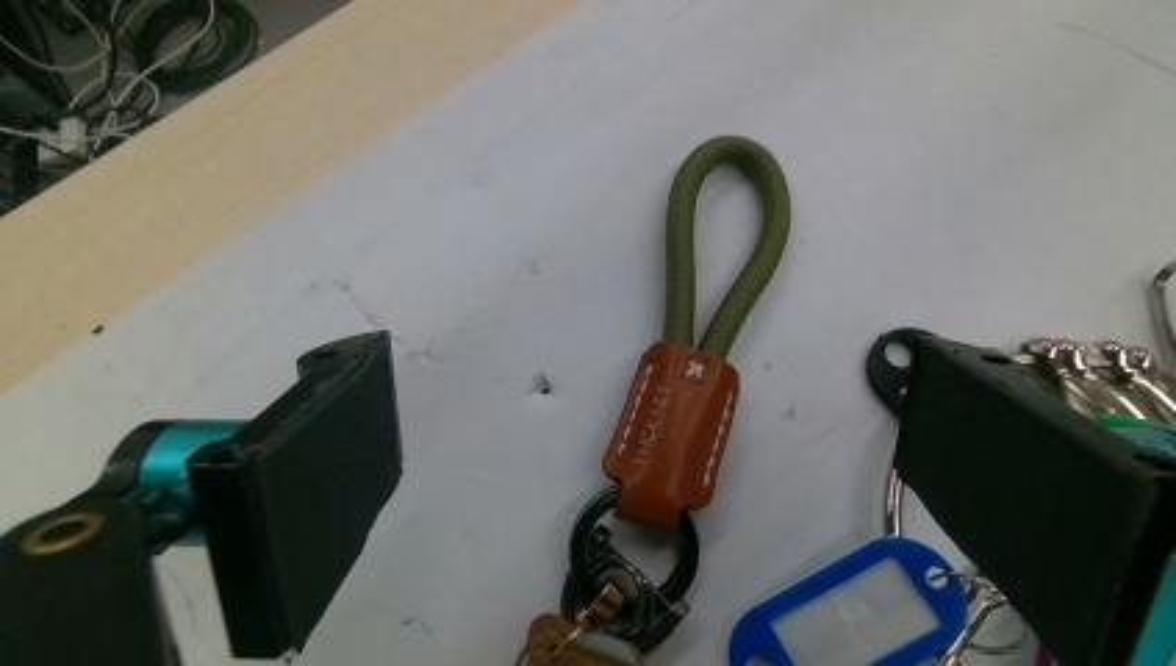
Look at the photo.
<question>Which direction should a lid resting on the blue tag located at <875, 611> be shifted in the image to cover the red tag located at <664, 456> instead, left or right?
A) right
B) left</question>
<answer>B) left</answer>
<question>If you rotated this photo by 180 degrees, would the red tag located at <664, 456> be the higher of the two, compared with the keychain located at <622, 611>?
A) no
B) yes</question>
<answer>A) no</answer>
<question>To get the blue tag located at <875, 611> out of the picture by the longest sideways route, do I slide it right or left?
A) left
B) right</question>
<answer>A) left</answer>
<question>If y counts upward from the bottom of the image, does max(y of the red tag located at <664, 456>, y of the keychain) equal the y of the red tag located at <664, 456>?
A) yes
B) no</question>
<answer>A) yes</answer>
